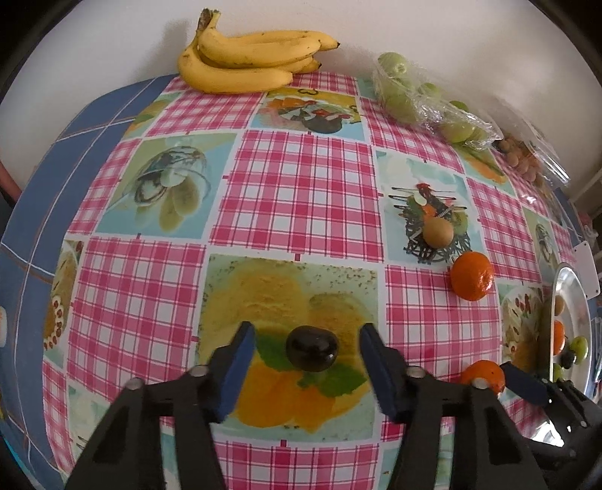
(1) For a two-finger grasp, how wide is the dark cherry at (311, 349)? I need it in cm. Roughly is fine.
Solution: 3 cm
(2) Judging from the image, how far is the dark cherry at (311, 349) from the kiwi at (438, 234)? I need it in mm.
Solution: 125 mm
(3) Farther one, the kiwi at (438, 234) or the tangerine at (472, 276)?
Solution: the kiwi
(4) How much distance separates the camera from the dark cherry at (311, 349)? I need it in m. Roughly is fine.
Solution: 0.11 m
